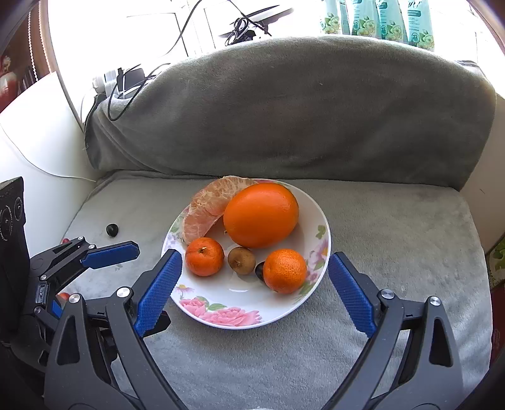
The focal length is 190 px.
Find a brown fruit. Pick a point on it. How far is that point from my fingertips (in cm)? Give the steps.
Where the fingertips would meet: pixel (255, 252), depth ≈ 12.9 cm
Brown fruit: pixel (241, 258), depth ≈ 17.8 cm
Forward = object depth - fingertip depth = 17.8 - 12.9 = 4.9 cm
Right of the fingertips ≈ -1.2 cm
Down from the fingertips ≈ 1.9 cm
Distance = sqrt(forward^2 + right^2 + down^2) = sqrt(4.9^2 + (-1.2)^2 + 1.9^2) = 5.4 cm
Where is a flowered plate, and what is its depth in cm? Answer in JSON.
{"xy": [322, 252], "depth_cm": 16.2}
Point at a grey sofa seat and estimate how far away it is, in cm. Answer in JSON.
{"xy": [395, 240], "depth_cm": 17.4}
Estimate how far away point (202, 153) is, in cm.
28.6
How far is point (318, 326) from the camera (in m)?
0.14
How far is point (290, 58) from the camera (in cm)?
16.1
